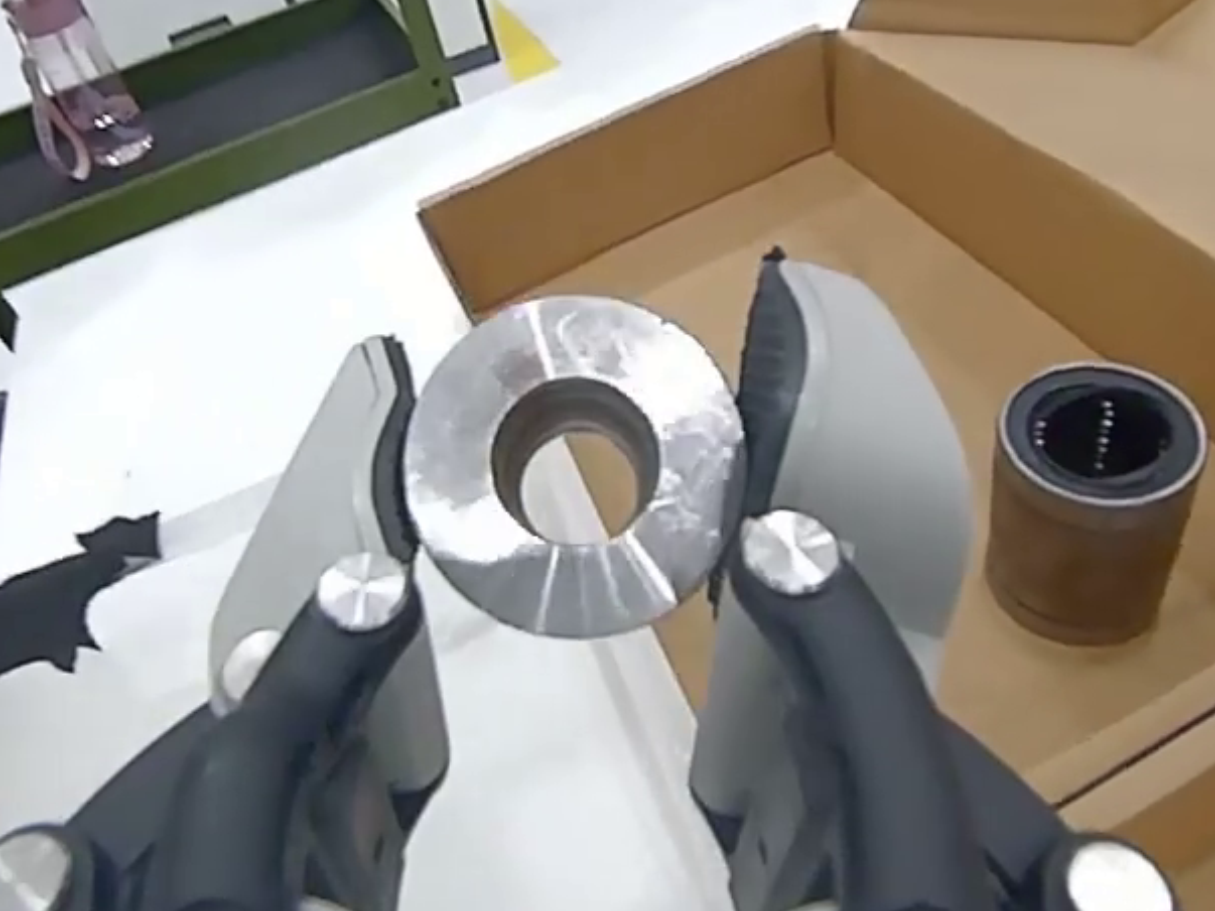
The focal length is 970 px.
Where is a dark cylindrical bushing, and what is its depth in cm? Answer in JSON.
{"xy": [1076, 496], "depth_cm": 24.5}
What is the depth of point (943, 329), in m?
0.39
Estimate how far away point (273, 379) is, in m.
0.48
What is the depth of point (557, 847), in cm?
28.6
